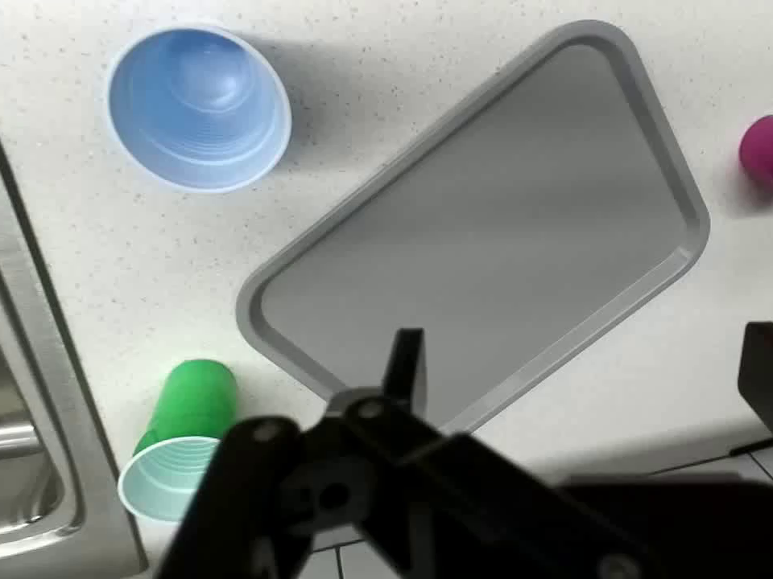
Input: What would you say the width of the grey tray located at column 522, row 227 is, in m?
Output: Somewhere near 0.41 m.
Input: Who is nearer to the camera, the grey tray located at column 522, row 227 or the green cup located at column 194, row 412?
Output: The nearer one is the green cup.
Input: Distance of the grey tray located at column 522, row 227 relative to the blue cup located at column 200, row 113, in m?
Output: Looks like 0.29 m.
Input: How far away does the blue cup located at column 200, row 113 sit from the point where this was shot, in m?
Output: Roughly 0.42 m from the viewpoint.
